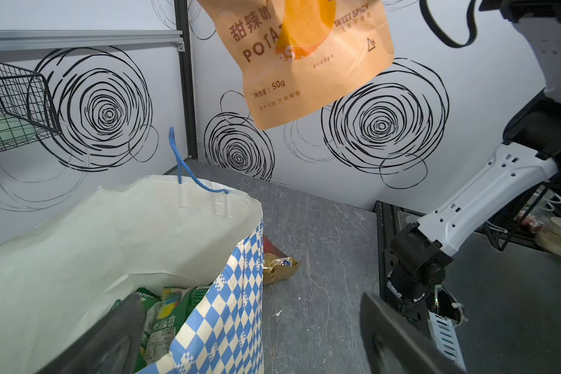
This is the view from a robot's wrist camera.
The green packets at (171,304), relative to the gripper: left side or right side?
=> left
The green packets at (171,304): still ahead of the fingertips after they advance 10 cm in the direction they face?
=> yes
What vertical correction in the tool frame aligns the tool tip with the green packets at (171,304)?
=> 27.1 cm down
